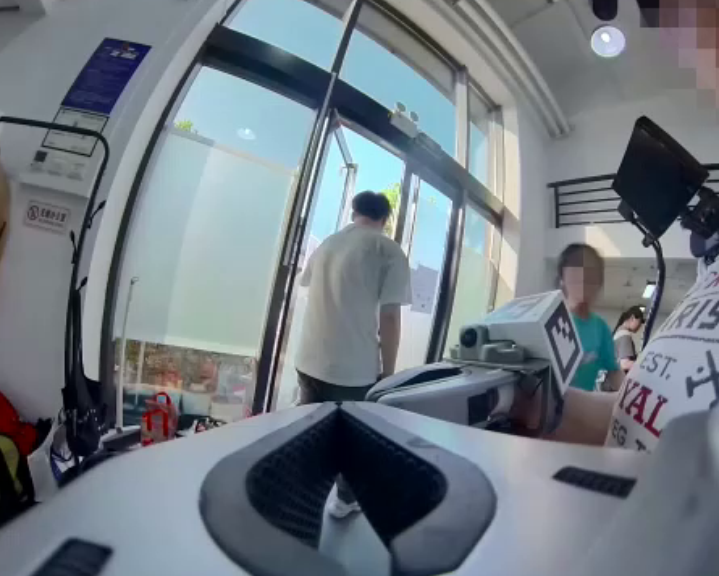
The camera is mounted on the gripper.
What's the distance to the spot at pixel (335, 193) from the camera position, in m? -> ~1.609m
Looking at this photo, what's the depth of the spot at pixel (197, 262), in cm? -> ~122.1cm
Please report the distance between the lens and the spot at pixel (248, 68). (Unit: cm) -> ~117.9cm
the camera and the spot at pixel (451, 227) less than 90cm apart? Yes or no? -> no
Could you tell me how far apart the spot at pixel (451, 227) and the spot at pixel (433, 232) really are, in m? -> ~0.249m
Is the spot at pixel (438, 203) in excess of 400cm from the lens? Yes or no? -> no
